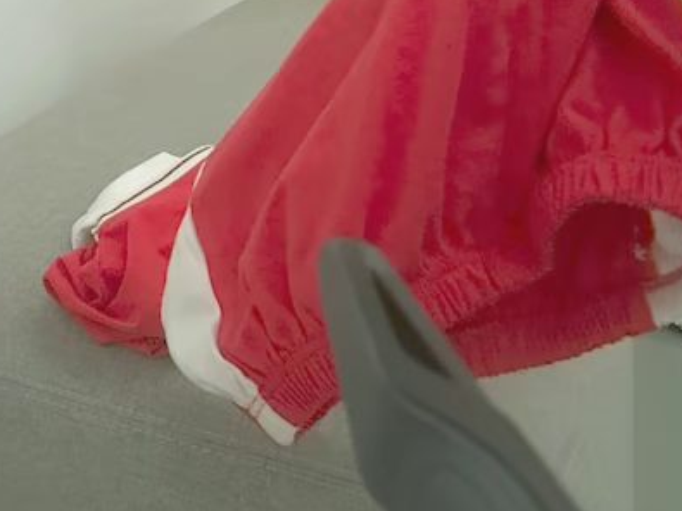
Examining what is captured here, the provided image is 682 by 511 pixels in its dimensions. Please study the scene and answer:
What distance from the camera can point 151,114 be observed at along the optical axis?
2.346 ft

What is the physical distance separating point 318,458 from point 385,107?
219 millimetres

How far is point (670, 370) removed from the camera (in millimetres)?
1082

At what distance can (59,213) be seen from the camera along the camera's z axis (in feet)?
1.81

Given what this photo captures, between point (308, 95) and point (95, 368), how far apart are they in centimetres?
22.0

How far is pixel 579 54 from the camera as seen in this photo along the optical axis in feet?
0.85

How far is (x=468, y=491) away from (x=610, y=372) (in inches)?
18.76

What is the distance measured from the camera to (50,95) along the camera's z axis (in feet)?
3.73

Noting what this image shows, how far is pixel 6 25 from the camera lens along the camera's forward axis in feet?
3.30

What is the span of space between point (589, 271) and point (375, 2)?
4.24 inches

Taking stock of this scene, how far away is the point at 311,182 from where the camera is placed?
0.27 m

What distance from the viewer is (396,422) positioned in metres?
0.09

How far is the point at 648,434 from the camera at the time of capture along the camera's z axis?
3.178ft

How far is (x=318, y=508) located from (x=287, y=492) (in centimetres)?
1.6

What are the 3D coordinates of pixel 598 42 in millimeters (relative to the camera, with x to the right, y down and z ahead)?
(75, -63, 263)

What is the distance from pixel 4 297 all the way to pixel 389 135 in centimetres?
31.7

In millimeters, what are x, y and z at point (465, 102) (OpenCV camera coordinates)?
(35, -44, 254)

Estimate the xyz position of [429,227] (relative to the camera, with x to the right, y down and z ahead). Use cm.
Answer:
(2.4, -0.9, 25.6)
